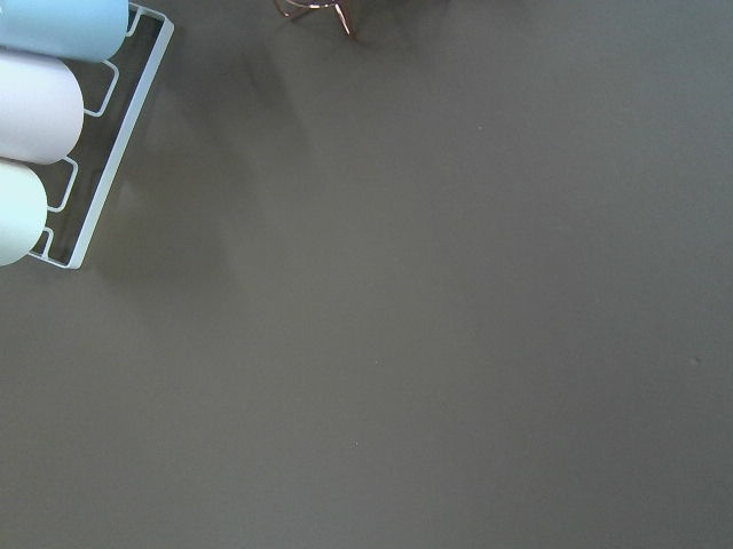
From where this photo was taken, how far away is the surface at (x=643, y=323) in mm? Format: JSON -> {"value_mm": 404}
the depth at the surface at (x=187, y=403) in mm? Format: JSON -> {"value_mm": 438}
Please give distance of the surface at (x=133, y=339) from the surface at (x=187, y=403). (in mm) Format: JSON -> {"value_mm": 71}
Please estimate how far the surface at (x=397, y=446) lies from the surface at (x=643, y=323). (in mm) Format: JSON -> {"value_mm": 210}
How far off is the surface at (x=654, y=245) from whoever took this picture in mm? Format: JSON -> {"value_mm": 406}
